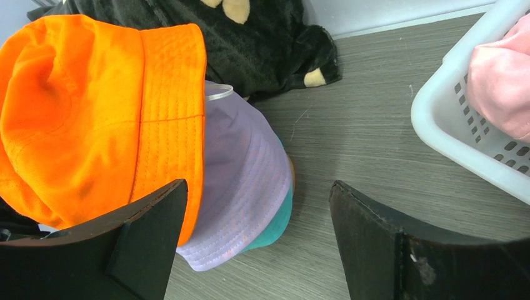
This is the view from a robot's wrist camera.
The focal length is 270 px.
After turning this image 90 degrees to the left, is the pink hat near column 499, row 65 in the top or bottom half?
Top
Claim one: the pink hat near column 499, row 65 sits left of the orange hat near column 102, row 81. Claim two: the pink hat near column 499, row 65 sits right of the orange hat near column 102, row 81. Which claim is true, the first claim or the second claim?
The second claim
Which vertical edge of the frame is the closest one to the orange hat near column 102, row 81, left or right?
Left
